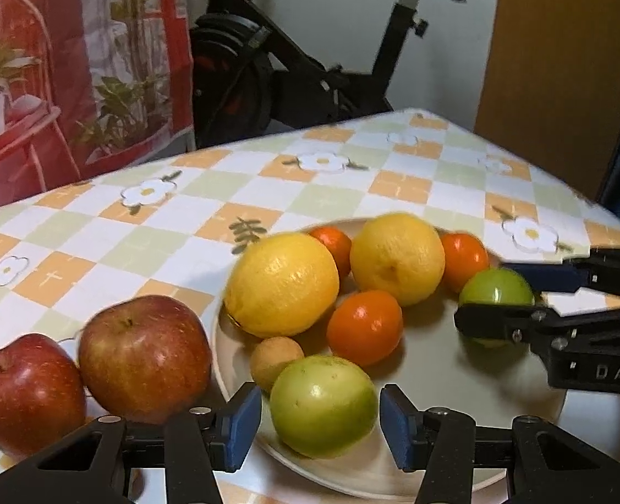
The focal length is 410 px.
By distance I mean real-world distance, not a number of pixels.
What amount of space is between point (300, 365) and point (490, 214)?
26.7cm

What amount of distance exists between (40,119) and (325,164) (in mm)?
747

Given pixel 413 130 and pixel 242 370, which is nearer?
pixel 242 370

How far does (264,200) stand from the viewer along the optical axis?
365 mm

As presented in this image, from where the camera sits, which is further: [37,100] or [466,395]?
[37,100]

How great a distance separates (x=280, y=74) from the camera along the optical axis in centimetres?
123.2

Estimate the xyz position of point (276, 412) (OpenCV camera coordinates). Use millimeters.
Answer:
(-14, 66, 161)

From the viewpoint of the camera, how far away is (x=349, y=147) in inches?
18.25

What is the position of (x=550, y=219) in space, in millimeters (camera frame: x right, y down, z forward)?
(236, -37, 355)

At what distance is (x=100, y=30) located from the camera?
2.726ft

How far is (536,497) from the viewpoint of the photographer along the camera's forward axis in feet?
0.177

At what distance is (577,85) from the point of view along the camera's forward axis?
63.7cm

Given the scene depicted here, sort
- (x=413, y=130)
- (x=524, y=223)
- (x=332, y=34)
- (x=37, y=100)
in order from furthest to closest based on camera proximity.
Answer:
(x=332, y=34) > (x=37, y=100) > (x=413, y=130) > (x=524, y=223)

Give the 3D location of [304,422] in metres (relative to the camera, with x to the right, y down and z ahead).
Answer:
(-0.002, 0.067, 0.153)

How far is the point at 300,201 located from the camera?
1.191 feet

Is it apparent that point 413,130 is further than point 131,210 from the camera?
Yes

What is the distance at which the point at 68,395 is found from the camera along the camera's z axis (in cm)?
15.3

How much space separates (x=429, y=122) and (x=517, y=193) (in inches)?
8.06

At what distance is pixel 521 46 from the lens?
0.653 m

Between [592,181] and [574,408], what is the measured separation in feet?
2.431

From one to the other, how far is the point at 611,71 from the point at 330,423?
0.838 m

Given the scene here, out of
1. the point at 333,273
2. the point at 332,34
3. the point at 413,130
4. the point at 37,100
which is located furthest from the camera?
the point at 332,34

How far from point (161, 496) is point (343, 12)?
58.17 inches
